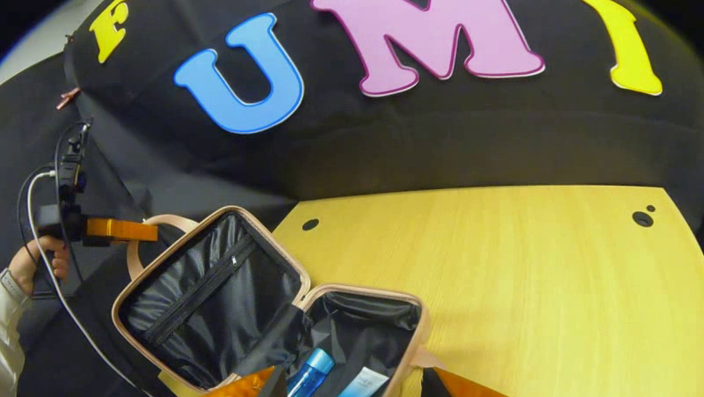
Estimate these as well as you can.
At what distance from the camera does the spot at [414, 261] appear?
56.9 centimeters
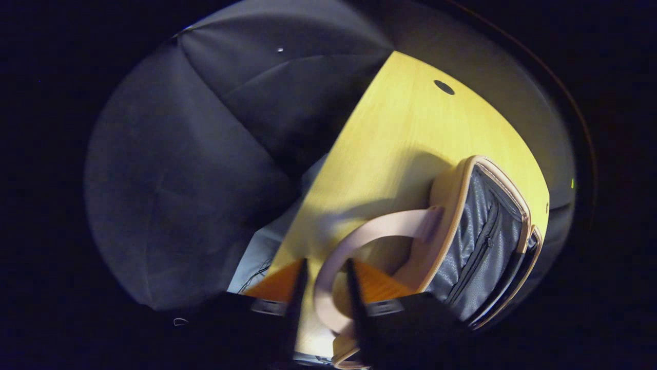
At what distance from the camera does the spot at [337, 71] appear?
29.9 centimeters
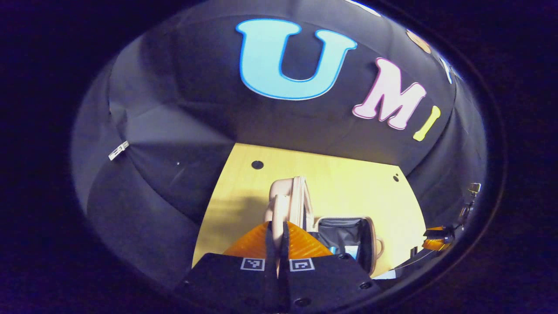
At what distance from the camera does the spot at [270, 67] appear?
31.0 centimeters
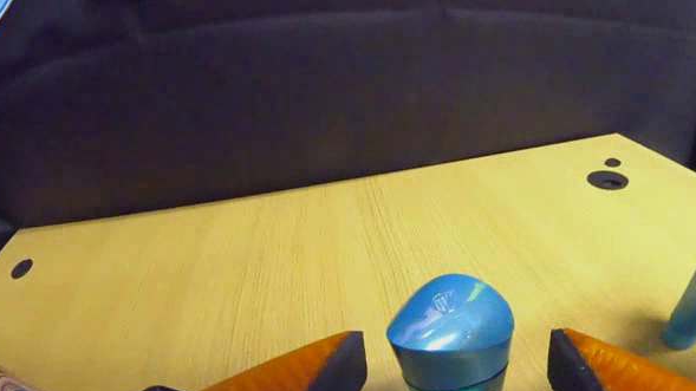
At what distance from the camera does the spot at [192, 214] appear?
49.2 centimeters
